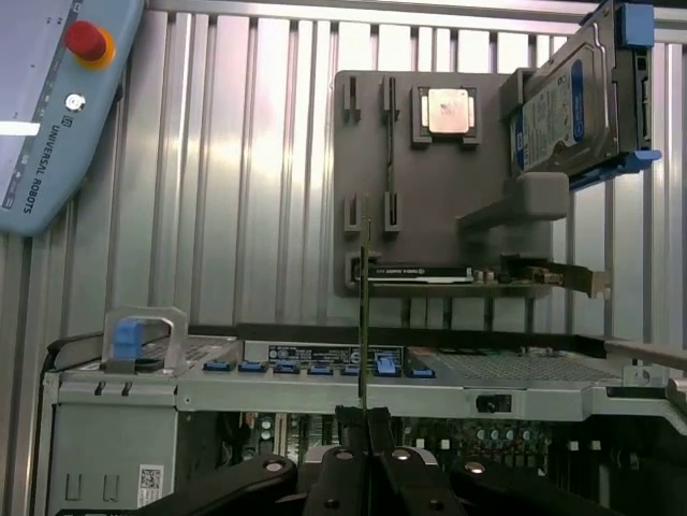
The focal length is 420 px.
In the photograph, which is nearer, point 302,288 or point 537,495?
point 537,495

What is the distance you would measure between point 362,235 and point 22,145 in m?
0.310

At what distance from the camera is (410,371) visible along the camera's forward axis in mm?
253

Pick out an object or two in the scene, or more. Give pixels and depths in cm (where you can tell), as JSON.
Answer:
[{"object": "hard drive", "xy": [564, 108], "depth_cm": 31.1}, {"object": "teach pendant", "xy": [48, 118], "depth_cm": 36.4}, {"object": "expansion card", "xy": [424, 277], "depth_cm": 32.3}, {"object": "fixture", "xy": [429, 214], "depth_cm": 39.8}, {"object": "CPU chip", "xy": [449, 112], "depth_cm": 39.2}, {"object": "ram", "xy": [366, 312]}]

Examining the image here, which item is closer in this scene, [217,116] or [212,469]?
[212,469]

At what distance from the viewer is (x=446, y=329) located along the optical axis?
0.389m

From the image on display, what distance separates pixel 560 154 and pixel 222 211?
29.2 centimetres

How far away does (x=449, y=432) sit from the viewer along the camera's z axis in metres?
0.375

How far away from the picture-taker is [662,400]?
0.251 meters

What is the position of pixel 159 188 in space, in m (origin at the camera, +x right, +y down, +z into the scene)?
(-0.173, -0.070, 0.398)

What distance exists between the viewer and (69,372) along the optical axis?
0.229 meters

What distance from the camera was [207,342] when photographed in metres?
0.359

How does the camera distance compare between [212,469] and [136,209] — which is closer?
[212,469]

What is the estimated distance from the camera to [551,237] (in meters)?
0.405

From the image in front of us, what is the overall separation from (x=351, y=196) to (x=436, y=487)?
32.4 centimetres

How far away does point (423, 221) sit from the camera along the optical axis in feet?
1.304

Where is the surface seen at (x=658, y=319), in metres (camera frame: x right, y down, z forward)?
(0.312, 0.056, 0.412)

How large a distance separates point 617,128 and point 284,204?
26.8 cm
